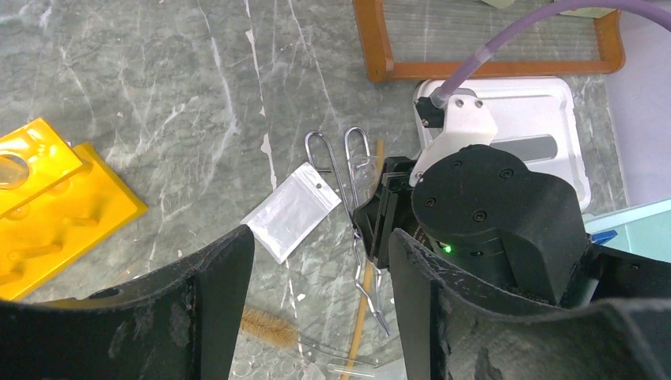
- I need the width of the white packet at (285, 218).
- Around 6 centimeters
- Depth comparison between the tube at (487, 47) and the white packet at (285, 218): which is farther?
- The white packet
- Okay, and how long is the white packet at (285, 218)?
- Around 9 centimeters
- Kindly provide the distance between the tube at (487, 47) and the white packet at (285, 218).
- Around 24 centimeters
